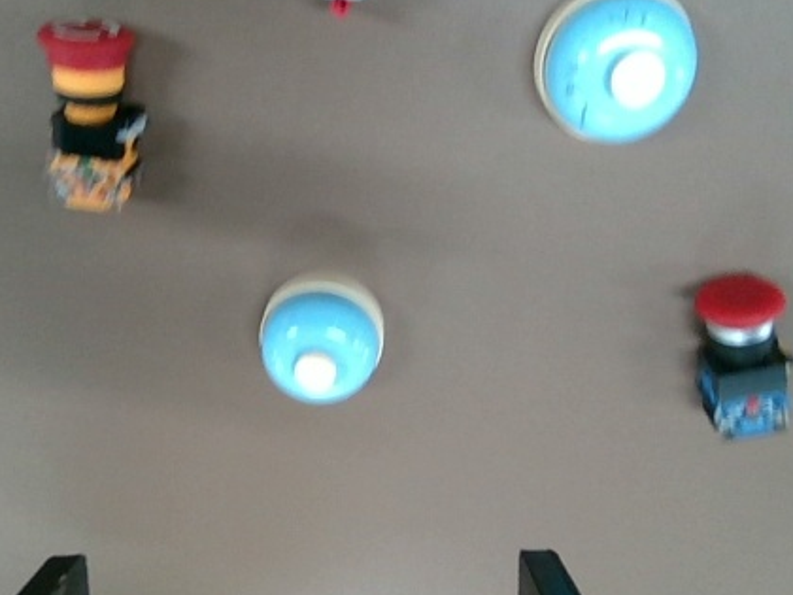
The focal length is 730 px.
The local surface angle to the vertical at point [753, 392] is 89°.
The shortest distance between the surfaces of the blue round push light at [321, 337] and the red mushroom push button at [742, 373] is 0.15 m.
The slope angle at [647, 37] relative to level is 12°.
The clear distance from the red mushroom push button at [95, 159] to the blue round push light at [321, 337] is 0.08 m.
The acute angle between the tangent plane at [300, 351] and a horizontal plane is 20°.
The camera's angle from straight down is 27°.
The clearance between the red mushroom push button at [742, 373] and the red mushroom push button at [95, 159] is 0.27 m.
